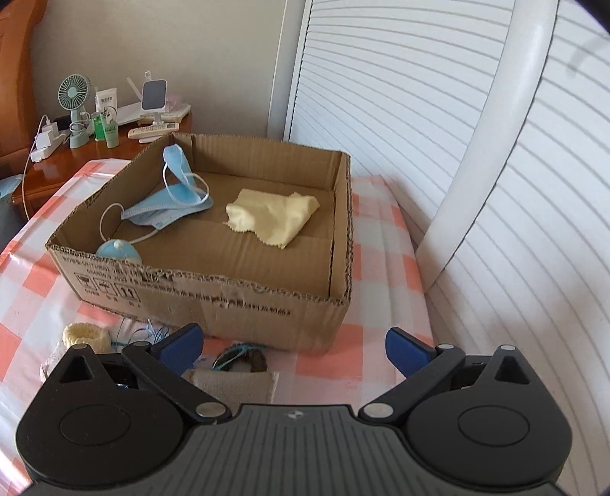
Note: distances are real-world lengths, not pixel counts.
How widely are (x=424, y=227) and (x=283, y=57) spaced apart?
757 millimetres

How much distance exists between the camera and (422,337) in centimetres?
25.4

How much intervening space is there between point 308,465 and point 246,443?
13mm

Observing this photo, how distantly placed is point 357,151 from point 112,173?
46.6cm

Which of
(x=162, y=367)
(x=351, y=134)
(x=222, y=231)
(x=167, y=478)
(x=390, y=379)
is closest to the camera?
(x=167, y=478)

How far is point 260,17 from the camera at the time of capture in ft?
2.119

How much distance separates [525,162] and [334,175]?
24.8 centimetres

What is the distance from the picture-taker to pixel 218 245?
0.923ft

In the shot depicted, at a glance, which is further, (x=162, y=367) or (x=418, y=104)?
(x=418, y=104)

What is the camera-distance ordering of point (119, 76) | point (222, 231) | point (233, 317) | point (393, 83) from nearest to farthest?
point (233, 317) < point (222, 231) < point (393, 83) < point (119, 76)

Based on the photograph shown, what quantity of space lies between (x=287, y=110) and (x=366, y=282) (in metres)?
0.828

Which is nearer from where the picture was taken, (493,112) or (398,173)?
(493,112)

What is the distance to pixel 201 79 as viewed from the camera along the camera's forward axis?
756 mm

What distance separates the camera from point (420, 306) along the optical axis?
282 mm

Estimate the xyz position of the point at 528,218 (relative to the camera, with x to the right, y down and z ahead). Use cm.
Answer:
(21.6, -3.9, 19.4)

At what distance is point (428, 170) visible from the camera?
1.194 feet

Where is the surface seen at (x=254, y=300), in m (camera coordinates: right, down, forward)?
(-0.026, 0.025, 0.178)

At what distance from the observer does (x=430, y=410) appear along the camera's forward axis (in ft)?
0.172

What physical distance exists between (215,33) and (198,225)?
2.533ft

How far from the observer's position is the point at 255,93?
33.41 inches

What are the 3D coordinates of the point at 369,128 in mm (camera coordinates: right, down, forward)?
(141, -252, 484)

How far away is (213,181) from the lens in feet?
1.231

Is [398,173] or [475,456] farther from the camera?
[398,173]
